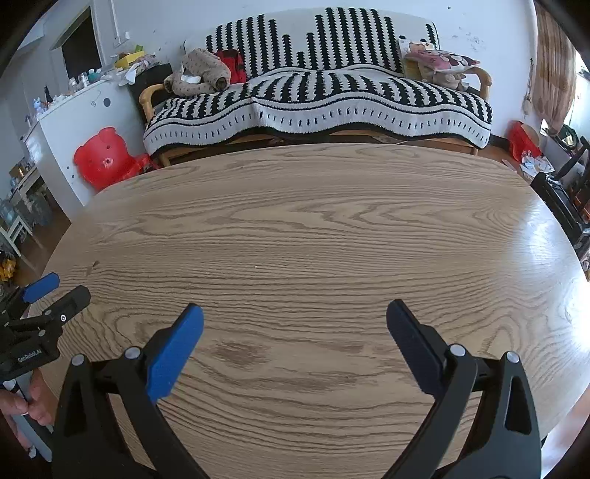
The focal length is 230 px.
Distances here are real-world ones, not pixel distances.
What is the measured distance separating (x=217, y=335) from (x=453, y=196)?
1.199ft

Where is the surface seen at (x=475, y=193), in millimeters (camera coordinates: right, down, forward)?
(296, -78, 280)

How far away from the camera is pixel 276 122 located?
78.7 centimetres

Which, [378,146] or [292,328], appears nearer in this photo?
[292,328]

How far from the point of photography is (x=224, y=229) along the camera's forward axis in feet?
0.94

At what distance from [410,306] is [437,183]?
226 mm

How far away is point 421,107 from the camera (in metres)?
0.66

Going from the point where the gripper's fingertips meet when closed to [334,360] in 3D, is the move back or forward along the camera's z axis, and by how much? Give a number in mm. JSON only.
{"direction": "forward", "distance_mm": 40}

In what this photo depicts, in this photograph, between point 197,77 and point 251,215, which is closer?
point 251,215

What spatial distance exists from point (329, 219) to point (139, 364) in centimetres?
25.1

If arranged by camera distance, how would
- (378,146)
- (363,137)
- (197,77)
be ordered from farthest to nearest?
(197,77), (363,137), (378,146)

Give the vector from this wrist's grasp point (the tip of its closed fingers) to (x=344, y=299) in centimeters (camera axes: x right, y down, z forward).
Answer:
(4.5, 1.8, 7.7)

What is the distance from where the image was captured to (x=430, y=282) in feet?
0.66

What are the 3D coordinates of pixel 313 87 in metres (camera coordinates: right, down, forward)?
(0.071, -0.591, 0.725)

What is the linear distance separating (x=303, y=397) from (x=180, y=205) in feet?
1.09

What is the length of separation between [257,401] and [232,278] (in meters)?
0.13

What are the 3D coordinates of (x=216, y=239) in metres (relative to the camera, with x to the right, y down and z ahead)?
(-0.101, -0.002, 0.277)

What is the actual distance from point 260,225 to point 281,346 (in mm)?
155

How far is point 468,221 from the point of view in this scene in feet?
0.81

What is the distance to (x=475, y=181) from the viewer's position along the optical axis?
30.0 centimetres

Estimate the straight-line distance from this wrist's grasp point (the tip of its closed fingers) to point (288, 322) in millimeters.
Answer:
79

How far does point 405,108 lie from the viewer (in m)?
0.68

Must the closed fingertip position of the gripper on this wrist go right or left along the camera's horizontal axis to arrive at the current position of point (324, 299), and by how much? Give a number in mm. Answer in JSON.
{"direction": "right", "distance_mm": 26}

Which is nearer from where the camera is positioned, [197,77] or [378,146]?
[378,146]

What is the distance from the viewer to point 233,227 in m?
0.29

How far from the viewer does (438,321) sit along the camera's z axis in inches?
6.85

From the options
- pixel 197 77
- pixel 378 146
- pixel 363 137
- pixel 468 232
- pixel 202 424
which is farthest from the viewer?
pixel 197 77
